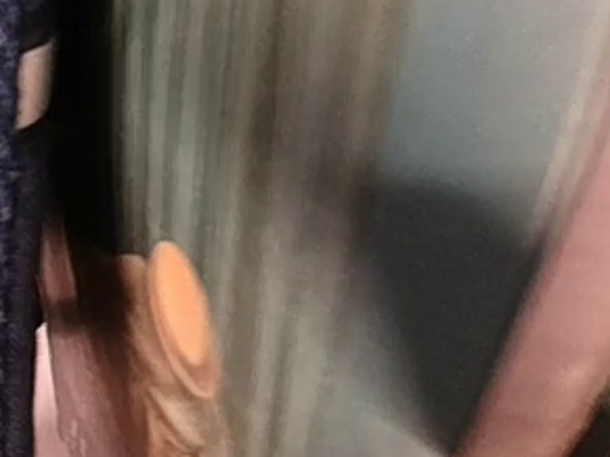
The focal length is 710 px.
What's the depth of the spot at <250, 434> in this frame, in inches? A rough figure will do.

About 4 inches

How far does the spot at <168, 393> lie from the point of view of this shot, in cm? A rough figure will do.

About 12 centimeters

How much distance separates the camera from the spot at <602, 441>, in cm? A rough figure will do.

About 9 centimeters

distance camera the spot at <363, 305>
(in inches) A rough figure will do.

About 3 inches

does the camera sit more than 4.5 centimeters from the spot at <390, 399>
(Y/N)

Y

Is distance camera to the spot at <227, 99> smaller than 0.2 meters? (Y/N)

Y

